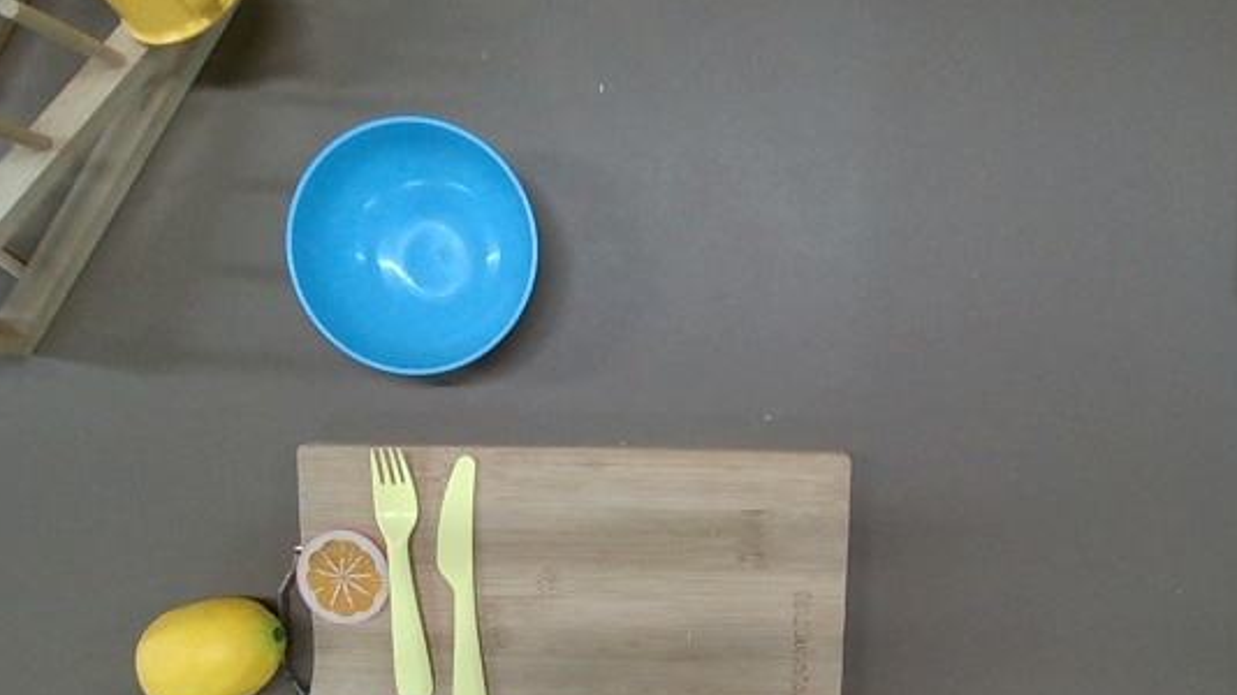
### What's the orange at pixel x=339, y=568's width? Answer in meters.
Approximately 0.055 metres.

### Using depth, how far is the orange at pixel x=339, y=568 from the wooden cutting board at pixel x=663, y=589? Answer in meters.
Roughly 0.195 metres.

### Tell me the distance from the camera to the orange at pixel x=339, y=568. Answer in meters.
0.538 metres or so.

